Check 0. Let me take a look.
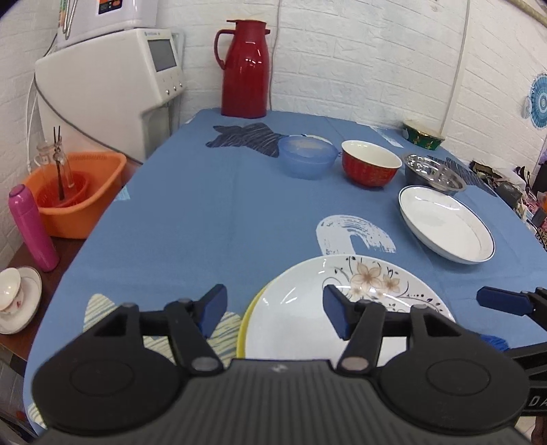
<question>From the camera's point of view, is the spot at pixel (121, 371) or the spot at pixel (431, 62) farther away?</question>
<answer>The spot at pixel (431, 62).</answer>
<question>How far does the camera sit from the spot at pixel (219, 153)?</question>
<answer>45.4 centimetres.</answer>
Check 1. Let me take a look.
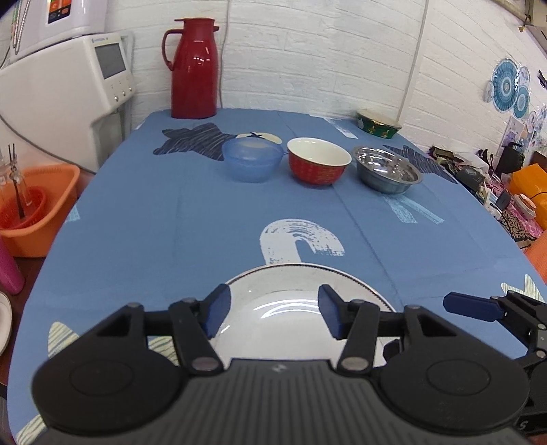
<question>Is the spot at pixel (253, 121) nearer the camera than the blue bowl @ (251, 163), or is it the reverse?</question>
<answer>The blue bowl @ (251, 163).</answer>
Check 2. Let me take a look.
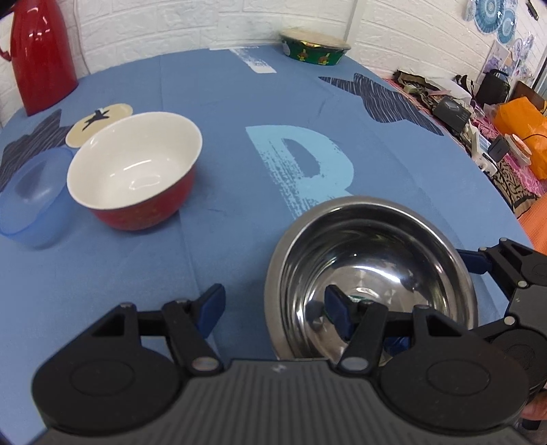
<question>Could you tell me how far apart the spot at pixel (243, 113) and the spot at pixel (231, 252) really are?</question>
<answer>19.4 centimetres.</answer>
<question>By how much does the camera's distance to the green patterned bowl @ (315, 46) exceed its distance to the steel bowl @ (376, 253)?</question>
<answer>23.4 centimetres.</answer>
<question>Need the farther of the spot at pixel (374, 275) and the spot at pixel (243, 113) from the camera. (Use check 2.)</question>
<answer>The spot at pixel (243, 113).</answer>
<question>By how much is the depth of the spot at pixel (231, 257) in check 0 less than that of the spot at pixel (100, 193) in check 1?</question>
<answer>6.3 centimetres.</answer>
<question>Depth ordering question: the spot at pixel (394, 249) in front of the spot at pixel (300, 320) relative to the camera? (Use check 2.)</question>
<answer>No.</answer>
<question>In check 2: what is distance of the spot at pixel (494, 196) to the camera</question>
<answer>29.1 centimetres.</answer>
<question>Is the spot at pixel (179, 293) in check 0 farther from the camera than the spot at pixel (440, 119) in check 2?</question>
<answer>No.</answer>
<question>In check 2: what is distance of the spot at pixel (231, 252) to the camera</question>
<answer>18.3 centimetres.</answer>
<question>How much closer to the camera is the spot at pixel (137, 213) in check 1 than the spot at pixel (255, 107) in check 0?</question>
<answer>36.1 centimetres.</answer>
